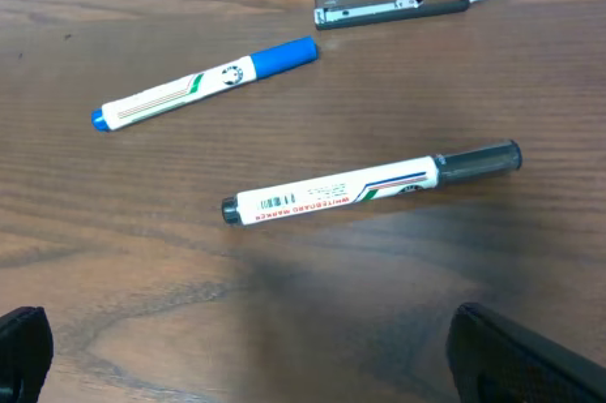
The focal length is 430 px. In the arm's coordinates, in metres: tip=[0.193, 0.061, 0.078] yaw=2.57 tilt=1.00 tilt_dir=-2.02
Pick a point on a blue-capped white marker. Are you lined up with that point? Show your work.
Blue-capped white marker: pixel (269, 61)
Spot straight below the gripper: (287, 386)
Error right in the image ≈ -0.001 m
Error up in the image ≈ 0.171 m
Image right, in the arm's axes = (cos(yaw), sin(yaw)) = (cos(2.57), sin(2.57)) = (-0.841, 0.541)
Image up, in the arm's axes = (-sin(yaw), cos(yaw)) = (-0.541, -0.841)
Move = error right × image right + error up × image up = -0.001 × (-0.841, 0.541) + 0.171 × (-0.541, -0.841) = (-0.092, -0.144) m
New position = tip + move = (0.193, 0.061) + (-0.092, -0.144) = (0.101, -0.083) m
Length of the move = √((-0.092)² + (-0.144)²) = 0.171 m
Lined up (within 0.02 m)? 0.171 ≥ 0.02, so no
